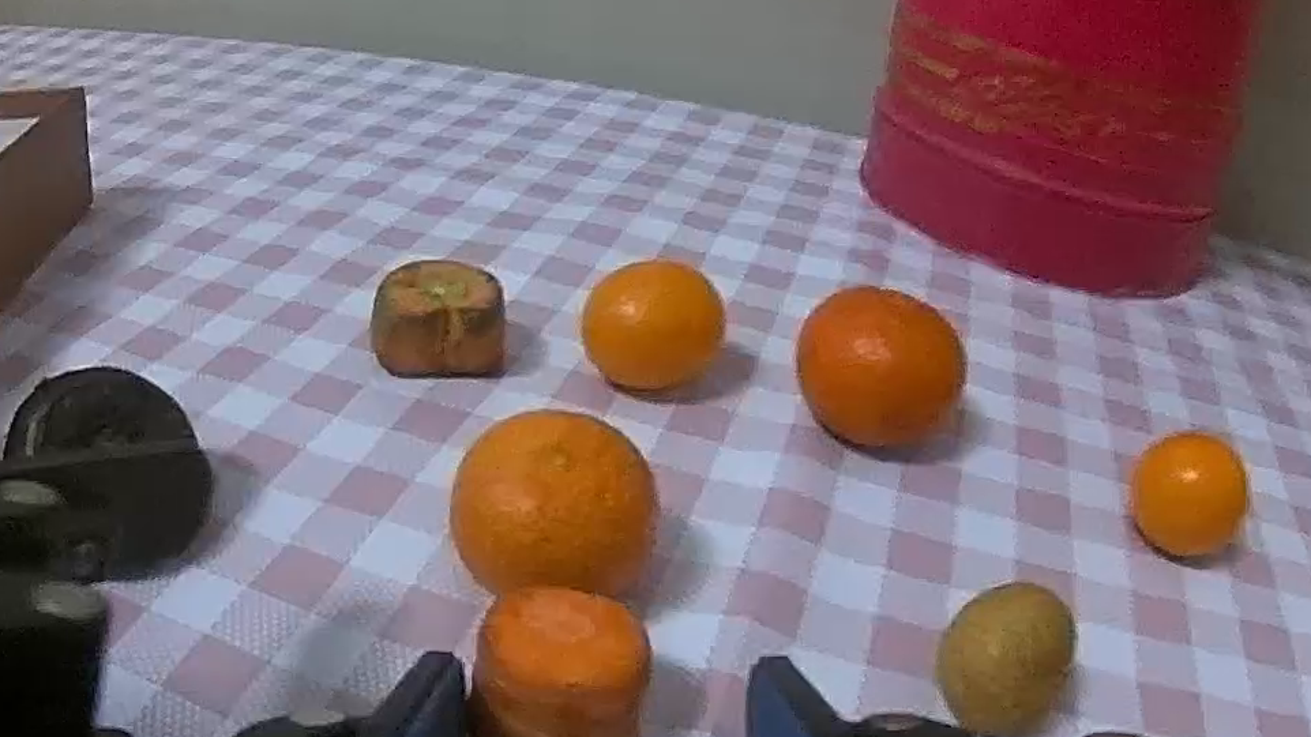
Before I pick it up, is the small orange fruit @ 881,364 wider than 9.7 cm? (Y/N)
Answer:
N
